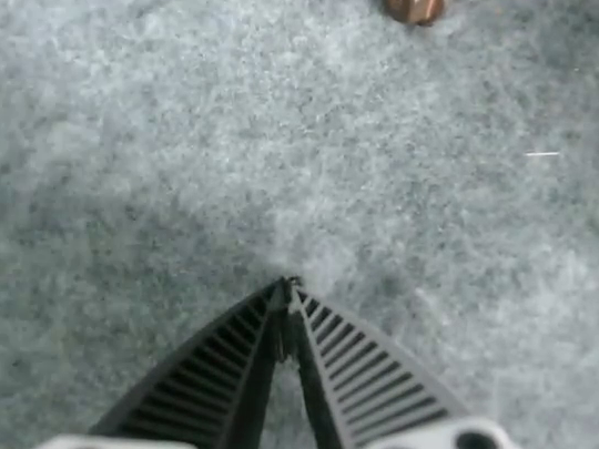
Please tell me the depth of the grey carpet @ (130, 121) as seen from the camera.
4.9 inches
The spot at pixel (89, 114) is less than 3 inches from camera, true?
Nope
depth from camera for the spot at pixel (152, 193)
4.9 inches
